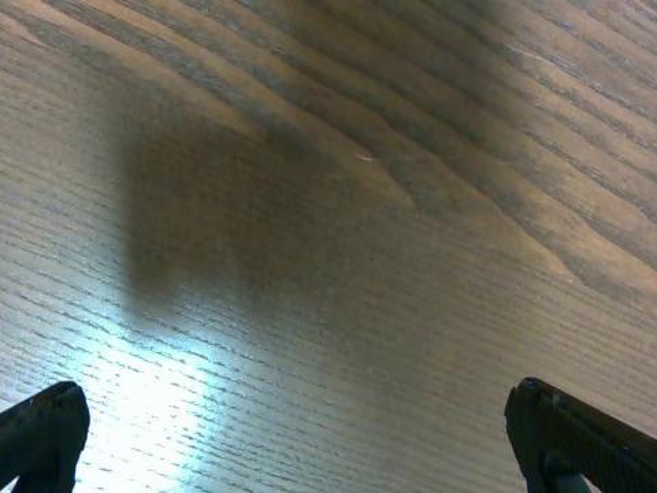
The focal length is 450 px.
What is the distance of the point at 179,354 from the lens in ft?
0.503

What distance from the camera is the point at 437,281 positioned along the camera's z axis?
171 mm

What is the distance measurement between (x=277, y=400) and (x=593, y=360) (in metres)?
0.131

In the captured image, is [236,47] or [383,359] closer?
[236,47]

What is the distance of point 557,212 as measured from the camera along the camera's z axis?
0.180 m

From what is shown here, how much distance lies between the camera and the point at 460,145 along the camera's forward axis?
169 mm

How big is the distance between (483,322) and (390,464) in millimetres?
66

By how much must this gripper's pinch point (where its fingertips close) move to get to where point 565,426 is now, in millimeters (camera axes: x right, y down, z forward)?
(48, -3, -16)

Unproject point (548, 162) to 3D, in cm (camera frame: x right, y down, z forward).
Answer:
(8.4, -3.3, 17.7)

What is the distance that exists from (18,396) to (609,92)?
244 millimetres

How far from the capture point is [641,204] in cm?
18.7

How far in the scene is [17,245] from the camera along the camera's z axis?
13.9 centimetres

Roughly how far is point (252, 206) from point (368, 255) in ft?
0.151

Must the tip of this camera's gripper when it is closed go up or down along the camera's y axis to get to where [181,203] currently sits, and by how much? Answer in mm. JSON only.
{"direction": "up", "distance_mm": 49}

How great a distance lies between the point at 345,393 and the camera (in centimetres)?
16.8

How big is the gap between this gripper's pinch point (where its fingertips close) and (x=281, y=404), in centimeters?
7.3

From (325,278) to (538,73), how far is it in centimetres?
11.2

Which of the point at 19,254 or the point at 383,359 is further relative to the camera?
the point at 383,359

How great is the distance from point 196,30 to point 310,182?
63 millimetres

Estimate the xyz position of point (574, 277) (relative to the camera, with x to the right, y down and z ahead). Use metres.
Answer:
(0.098, 0.012, 0.184)

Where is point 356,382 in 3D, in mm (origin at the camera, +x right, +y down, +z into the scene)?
(10, 51, 168)

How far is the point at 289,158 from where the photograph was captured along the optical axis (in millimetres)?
155

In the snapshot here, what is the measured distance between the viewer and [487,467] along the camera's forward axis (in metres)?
0.184

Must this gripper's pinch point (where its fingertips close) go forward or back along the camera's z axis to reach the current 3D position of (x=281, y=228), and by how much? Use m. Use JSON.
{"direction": "forward", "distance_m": 0.062}

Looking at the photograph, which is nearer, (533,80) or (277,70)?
(277,70)
